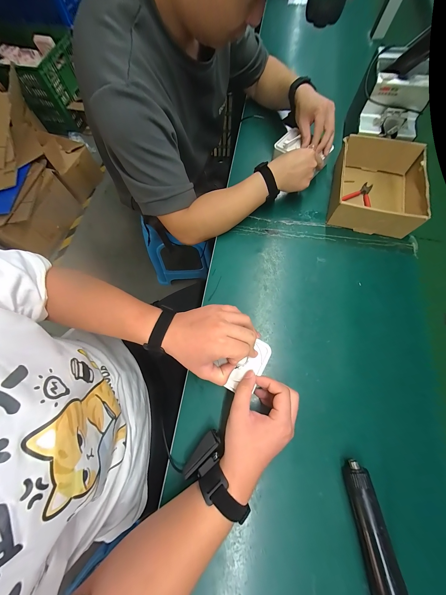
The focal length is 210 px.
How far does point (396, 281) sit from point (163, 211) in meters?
0.51

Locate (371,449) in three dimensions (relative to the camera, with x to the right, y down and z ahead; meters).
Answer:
(0.240, 0.246, 0.345)

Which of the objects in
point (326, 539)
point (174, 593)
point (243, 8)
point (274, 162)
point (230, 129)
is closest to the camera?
point (174, 593)

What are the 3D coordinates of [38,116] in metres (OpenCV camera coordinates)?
(-1.405, -1.375, 1.511)

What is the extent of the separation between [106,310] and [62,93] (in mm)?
2057

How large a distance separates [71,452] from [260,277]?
0.40 m

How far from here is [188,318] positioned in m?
0.32

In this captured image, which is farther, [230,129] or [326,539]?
[230,129]

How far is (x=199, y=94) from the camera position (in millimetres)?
446

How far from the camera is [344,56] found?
95.2cm

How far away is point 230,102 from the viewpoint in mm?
699

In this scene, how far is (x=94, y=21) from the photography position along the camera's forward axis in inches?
11.95

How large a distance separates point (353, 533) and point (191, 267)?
977 millimetres

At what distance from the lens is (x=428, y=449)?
352 millimetres

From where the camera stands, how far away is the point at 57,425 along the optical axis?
217 mm

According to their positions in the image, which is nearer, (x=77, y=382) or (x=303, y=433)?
(x=77, y=382)

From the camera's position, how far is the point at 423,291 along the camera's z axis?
0.44 metres

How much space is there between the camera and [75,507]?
0.681 ft

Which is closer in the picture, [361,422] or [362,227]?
[361,422]

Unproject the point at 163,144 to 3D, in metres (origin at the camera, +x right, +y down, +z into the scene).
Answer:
(-0.112, -0.287, 0.375)

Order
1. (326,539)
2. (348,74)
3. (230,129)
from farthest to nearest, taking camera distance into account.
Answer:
(348,74), (230,129), (326,539)

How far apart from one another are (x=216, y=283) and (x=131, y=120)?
322 mm

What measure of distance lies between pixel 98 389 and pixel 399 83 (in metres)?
0.81
